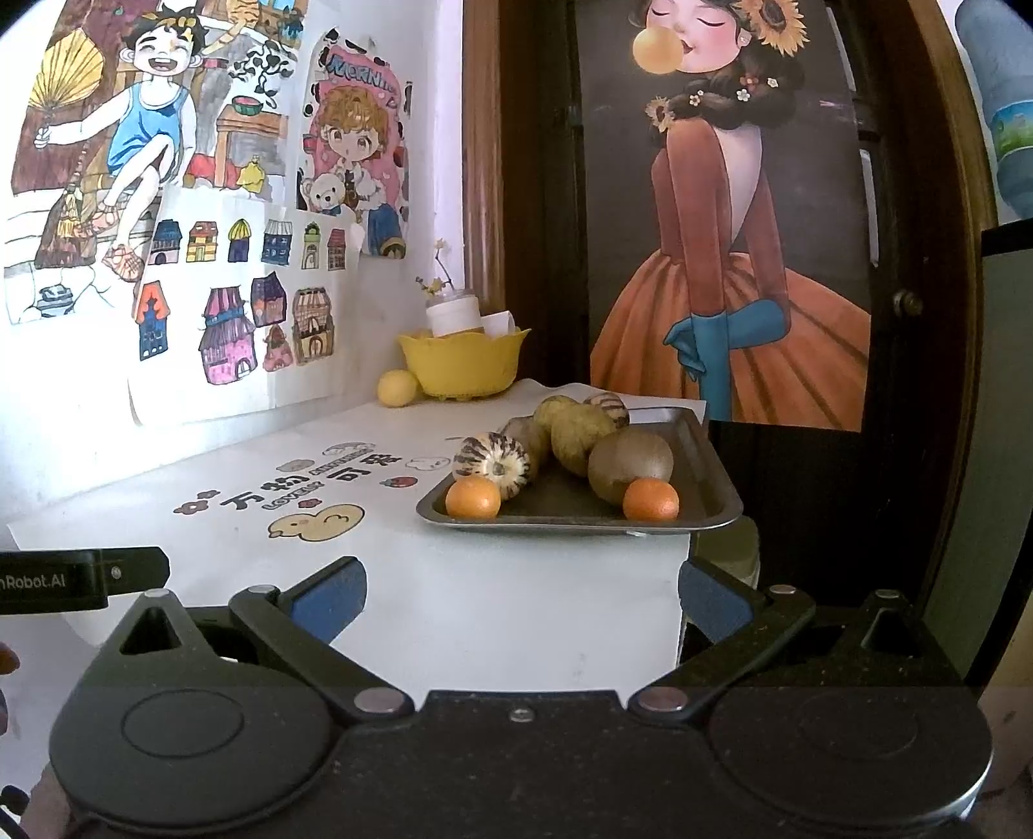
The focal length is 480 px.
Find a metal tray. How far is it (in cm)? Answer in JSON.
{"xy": [704, 465], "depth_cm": 35.2}
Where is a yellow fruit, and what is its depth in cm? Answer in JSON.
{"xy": [396, 388], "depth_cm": 68.2}
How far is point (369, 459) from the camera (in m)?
0.449
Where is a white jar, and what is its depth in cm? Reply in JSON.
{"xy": [451, 313], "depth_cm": 69.7}
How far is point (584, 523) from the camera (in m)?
0.269
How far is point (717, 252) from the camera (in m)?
0.842
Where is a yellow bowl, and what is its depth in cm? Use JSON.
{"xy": [461, 362], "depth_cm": 67.9}
